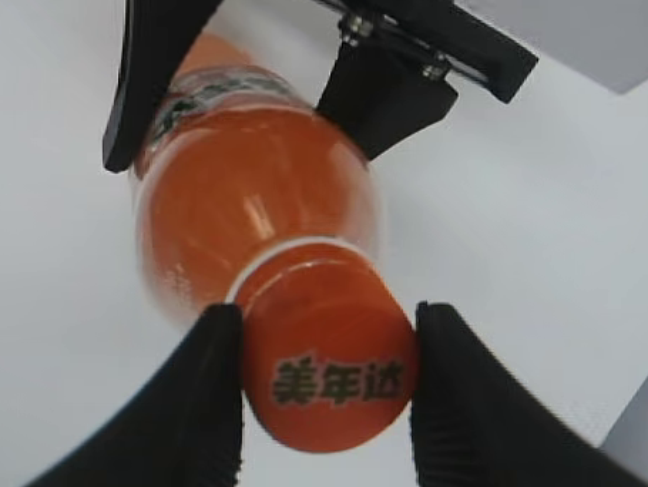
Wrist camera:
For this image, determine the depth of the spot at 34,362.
Approx. 341 mm.
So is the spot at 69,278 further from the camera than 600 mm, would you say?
No.
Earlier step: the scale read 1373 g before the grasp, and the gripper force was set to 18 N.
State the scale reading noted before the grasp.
The scale read 1373 g before the grasp.
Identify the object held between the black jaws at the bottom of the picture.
It is the orange cap of a bottle.
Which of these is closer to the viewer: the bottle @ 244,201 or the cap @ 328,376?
The cap.
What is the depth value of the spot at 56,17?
Approx. 293 mm.
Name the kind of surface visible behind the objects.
A plain, pale whitish surface.
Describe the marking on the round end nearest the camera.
It has three dark Chinese characters, 美年达, printed on an orange background.
